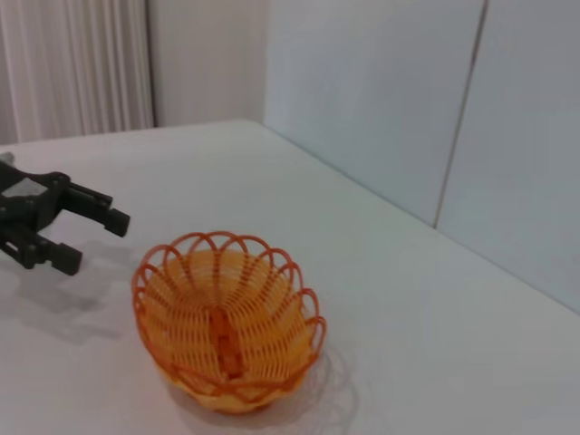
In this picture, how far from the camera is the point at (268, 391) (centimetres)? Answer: roughly 32.5 centimetres
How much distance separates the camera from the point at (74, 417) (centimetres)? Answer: roughly 34.4 centimetres
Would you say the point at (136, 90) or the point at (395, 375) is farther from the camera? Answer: the point at (136, 90)
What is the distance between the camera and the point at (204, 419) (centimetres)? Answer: roughly 34.8 centimetres
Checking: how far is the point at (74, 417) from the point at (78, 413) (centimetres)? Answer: roughly 0.3 centimetres
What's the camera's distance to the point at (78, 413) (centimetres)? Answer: roughly 34.6 centimetres
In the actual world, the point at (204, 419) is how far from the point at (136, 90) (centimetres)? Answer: roughly 167.9 centimetres
